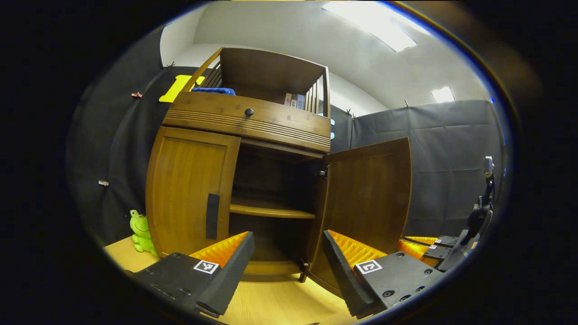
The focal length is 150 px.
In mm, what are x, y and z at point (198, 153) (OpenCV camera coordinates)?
(-245, -35, 346)

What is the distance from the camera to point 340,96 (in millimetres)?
1707

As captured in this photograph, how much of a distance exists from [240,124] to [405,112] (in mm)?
1286

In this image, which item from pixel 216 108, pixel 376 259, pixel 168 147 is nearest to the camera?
pixel 376 259

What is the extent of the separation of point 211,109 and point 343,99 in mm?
1862

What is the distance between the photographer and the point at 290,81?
75.4 centimetres

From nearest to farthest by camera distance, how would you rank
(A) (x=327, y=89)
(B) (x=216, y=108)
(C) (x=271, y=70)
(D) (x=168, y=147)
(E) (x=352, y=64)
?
(D) (x=168, y=147), (B) (x=216, y=108), (A) (x=327, y=89), (C) (x=271, y=70), (E) (x=352, y=64)

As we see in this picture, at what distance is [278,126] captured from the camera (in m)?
0.423

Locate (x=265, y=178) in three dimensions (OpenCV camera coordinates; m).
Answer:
(-0.113, 0.083, 0.757)

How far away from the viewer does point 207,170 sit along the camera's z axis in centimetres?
35.1

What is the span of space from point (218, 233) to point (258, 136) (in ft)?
1.100

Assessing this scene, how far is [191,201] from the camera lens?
1.060 feet

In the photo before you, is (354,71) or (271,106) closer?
(271,106)

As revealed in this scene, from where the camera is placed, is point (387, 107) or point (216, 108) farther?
point (387, 107)

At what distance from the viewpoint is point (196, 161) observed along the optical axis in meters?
0.343

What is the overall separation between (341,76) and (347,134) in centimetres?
141.0

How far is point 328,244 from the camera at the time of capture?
0.115 m

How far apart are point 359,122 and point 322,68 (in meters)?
0.892

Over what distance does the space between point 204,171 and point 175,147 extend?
0.412 ft

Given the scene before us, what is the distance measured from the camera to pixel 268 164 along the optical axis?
0.766 m

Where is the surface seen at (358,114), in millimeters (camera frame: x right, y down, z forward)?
(833, -663, 1452)

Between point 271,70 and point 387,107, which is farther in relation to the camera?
point 387,107

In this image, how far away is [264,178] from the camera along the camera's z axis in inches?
29.73
